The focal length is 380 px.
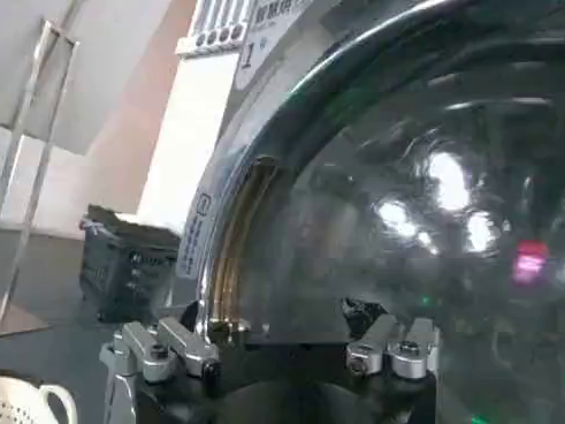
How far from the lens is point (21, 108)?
1172mm

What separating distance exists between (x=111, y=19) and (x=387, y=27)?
1.453 metres

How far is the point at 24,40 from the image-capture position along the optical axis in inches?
45.10

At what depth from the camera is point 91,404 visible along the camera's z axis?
92.0 cm

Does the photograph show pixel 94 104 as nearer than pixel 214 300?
No

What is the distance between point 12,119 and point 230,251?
1.248 m

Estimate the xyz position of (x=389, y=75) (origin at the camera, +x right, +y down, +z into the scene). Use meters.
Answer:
(0.089, -0.114, 0.324)

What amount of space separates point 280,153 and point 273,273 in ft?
0.449

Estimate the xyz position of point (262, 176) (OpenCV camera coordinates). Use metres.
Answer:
(-0.020, -0.034, 0.364)

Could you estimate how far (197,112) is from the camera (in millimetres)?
1916

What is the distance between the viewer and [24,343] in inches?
44.37

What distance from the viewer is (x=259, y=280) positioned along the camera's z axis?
0.409 meters

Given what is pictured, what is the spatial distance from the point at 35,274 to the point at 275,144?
203.6 centimetres

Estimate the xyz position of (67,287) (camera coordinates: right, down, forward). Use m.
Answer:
(-1.104, 0.386, 1.829)

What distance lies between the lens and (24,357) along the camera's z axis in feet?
3.435

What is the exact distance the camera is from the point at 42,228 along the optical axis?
286.0 centimetres

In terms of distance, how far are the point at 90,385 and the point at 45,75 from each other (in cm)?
103.9

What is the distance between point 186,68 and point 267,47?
1.775 meters

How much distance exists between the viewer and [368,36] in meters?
0.286

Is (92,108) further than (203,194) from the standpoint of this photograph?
Yes

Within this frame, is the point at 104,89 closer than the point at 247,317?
No
